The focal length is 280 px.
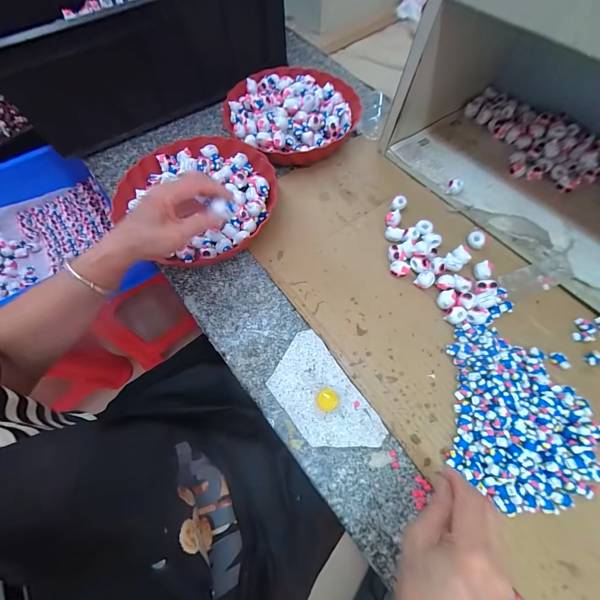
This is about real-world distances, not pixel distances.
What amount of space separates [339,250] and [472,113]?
396 millimetres

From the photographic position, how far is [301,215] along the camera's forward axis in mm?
451

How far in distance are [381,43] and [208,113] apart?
46.2 cm

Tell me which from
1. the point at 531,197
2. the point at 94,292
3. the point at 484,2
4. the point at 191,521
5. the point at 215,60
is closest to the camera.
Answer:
the point at 191,521

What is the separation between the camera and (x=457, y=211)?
0.445 metres

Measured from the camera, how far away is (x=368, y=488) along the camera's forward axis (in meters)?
0.308

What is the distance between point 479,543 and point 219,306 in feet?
1.180

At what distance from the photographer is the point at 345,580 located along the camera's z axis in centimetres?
84.9

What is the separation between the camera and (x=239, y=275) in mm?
418

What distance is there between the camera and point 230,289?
0.409 m

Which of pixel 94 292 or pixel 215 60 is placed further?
pixel 215 60

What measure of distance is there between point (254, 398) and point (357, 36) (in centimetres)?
85.0

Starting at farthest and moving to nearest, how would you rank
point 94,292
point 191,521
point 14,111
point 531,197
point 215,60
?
1. point 14,111
2. point 215,60
3. point 531,197
4. point 94,292
5. point 191,521

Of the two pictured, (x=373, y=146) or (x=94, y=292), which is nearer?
(x=94, y=292)

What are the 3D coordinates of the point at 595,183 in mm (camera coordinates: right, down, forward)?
(499, -197, 465)

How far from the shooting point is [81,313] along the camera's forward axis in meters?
0.300

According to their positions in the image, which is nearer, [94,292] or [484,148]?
[94,292]

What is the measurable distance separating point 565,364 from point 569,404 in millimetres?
52

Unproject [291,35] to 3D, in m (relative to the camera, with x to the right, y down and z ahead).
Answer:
(-0.019, -0.633, 0.660)

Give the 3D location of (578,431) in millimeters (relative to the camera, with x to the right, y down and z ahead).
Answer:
(312, 147, 309)

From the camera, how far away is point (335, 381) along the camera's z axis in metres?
0.347

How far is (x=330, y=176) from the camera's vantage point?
1.588ft

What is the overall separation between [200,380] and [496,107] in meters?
0.725
